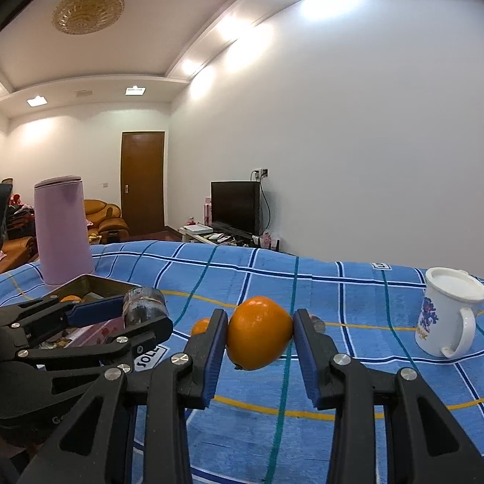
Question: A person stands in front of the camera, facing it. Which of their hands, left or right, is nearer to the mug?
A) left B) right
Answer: A

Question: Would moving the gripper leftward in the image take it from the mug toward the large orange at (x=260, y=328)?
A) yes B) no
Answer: A

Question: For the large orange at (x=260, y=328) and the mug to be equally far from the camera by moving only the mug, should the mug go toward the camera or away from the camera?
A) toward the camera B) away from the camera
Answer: A

